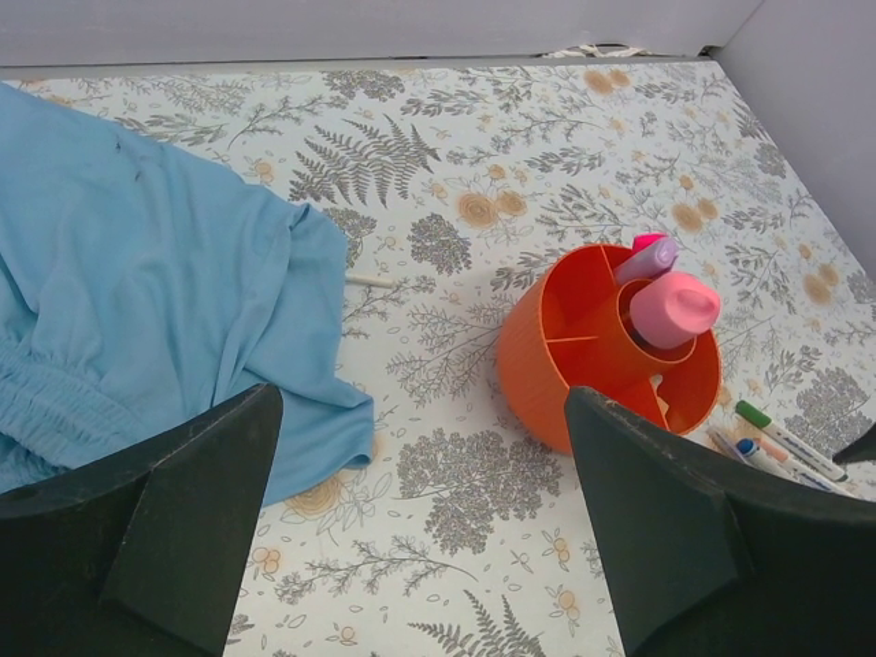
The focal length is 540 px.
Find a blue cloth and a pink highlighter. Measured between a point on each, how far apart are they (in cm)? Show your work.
Blue cloth: at (166, 288), depth ≈ 35.1 cm
Pink highlighter: at (676, 308), depth ≈ 31.3 cm
Offset in the image plane ≈ 31.8 cm
Depth offset = 35.1 - 31.3 = 3.8 cm
Straight-line distance = √(offset in the image plane² + depth offset²) = √(31.8² + 3.8²) = 32.0 cm
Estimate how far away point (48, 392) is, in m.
0.298
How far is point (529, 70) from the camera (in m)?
0.618
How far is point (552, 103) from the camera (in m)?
0.606
